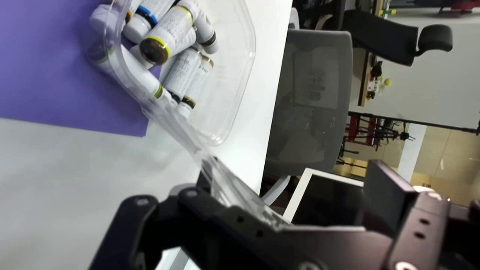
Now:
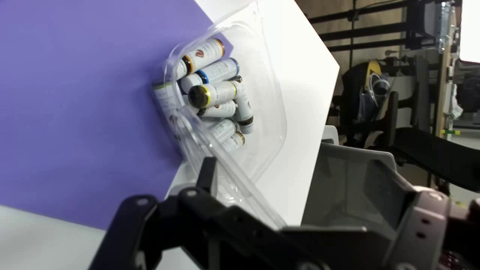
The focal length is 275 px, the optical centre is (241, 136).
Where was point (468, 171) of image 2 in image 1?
[404, 47]
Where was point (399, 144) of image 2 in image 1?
[347, 28]
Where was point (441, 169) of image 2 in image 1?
[382, 48]
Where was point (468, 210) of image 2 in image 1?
on the gripper
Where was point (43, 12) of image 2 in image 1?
out of view
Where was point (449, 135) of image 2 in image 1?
[386, 15]
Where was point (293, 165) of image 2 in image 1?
[266, 50]
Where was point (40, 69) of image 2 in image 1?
out of view
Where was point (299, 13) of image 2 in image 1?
out of view
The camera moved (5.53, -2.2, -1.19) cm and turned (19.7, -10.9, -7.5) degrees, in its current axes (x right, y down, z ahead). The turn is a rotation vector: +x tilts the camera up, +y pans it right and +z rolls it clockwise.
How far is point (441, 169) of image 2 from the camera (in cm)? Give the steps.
Same point in image 1: (382, 48)
Lens distortion: small
With the camera's turn undone = (382, 48) rotated by (-19.7, 10.9, 7.5) degrees = (454, 165)
Parallax in x = 454 - 441 = 13 px
Pixels from centre = 454 - 241 = 213 px
Depth = (focal length × move right - pixels from centre × move ahead) / parallax = (275 × 5.53 - 213 × (-1.19)) / 13 = (1520.75 - (-253.47)) / 13 = 1774.22 / 13 = 136.5 cm
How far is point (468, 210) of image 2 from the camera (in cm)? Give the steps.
Same point in image 1: it moves with the camera, so can't triangulate
Depth by eye ≈ 11.3 cm
